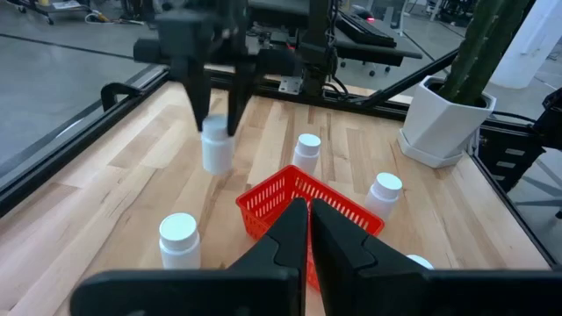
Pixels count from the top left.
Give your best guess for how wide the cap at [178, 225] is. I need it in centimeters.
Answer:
~3 cm
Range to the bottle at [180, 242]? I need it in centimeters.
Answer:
~27 cm
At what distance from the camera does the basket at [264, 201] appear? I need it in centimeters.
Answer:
~39 cm
